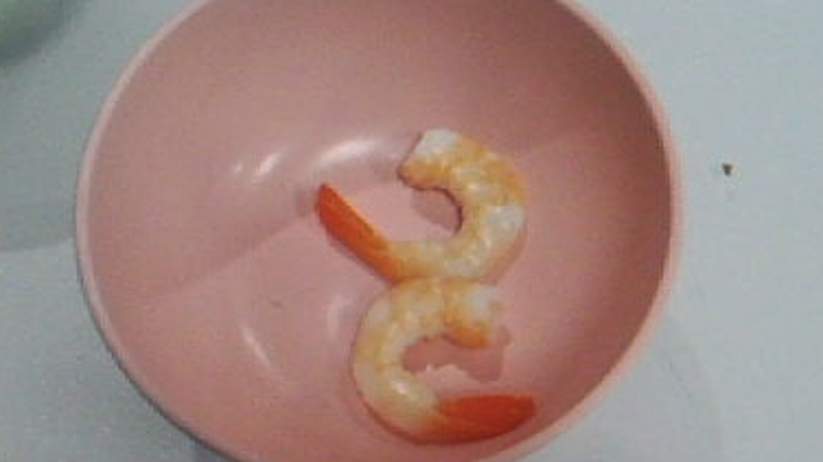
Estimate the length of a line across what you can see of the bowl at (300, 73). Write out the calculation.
True size ≈ 13.1 cm
Edge pixels: (77, 215), (677, 215)
Size in the image = 677 - 77 = 600 px
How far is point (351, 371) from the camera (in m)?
0.276
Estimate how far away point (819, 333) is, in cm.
28.7
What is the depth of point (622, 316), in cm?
24.0
